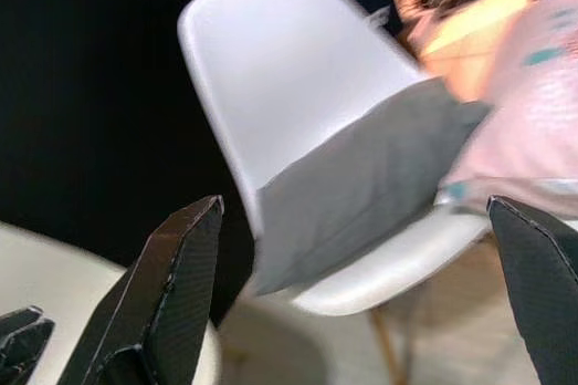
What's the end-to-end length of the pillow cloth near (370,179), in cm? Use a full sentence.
The true length of the pillow cloth near (370,179), not its pixel size, is 38.3 cm.
